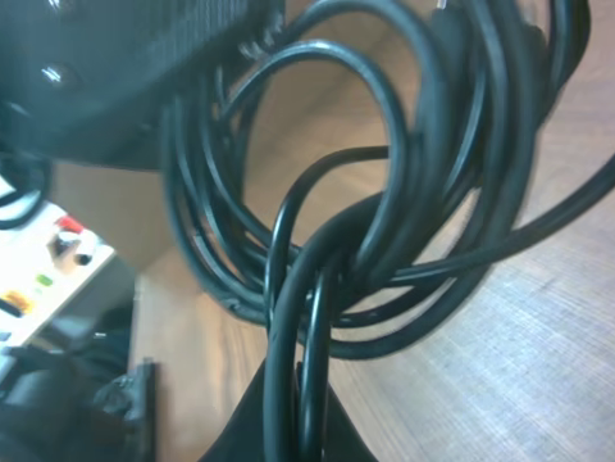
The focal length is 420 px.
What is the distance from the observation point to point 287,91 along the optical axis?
0.88 metres

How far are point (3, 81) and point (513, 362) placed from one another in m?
0.28

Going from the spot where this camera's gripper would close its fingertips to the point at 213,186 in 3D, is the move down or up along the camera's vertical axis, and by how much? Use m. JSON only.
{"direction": "up", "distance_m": 0.047}

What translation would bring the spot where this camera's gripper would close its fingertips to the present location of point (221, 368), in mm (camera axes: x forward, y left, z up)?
(356, 91, -116)

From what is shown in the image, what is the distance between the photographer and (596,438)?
0.20 metres

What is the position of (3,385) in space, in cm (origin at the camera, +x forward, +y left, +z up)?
(33.6, 25.4, -12.9)

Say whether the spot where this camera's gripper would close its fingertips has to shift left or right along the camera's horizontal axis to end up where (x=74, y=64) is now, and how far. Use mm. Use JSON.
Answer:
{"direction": "left", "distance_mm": 60}

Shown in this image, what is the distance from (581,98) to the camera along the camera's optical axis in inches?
14.57

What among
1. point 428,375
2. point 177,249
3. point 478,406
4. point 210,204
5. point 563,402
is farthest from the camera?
point 177,249

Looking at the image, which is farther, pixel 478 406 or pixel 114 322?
pixel 114 322

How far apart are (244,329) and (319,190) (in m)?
0.21

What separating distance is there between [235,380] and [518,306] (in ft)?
0.91

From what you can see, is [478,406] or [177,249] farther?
[177,249]

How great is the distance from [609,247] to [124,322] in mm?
2194

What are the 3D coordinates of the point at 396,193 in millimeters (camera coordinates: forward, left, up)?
(88, -19, 8)

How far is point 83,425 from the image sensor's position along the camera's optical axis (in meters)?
0.38

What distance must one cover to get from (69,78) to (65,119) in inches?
0.44

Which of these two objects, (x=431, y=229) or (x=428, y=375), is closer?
(x=431, y=229)

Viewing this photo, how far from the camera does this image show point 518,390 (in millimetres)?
241

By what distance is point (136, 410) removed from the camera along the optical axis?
459mm

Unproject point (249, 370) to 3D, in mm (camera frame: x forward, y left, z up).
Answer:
(417, 59, -140)

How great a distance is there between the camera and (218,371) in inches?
17.74

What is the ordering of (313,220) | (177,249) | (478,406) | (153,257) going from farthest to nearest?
(153,257) → (177,249) → (313,220) → (478,406)

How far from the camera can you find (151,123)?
0.12 metres

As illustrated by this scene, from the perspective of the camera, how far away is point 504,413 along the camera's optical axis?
0.24 metres

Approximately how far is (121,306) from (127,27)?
2193 millimetres

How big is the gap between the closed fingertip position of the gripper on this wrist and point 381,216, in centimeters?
4.3
